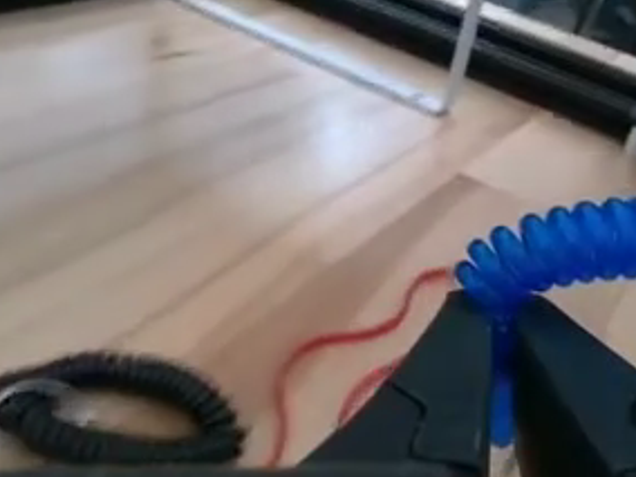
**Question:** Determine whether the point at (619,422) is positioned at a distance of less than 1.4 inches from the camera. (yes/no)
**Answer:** no

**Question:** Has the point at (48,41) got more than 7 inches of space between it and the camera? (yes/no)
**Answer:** yes

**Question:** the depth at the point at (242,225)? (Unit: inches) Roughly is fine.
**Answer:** 11

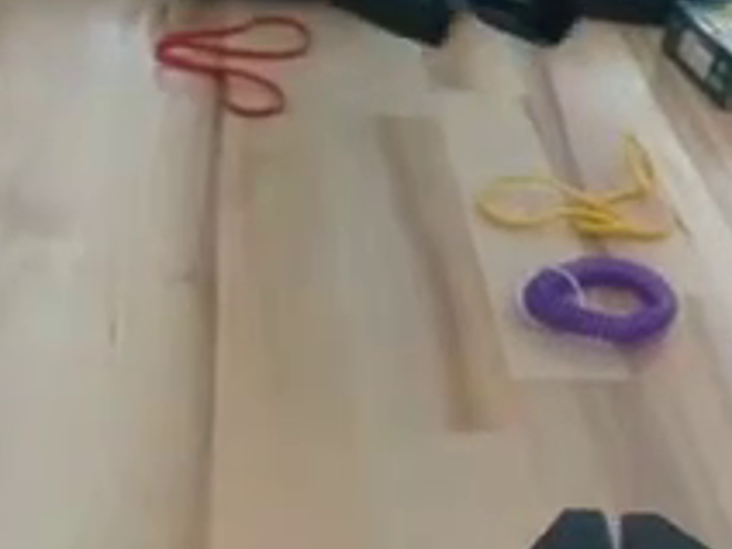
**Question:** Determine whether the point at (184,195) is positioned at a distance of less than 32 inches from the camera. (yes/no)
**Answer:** yes

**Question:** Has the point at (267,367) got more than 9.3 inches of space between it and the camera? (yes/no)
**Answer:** yes

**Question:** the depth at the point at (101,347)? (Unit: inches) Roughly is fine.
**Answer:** 14

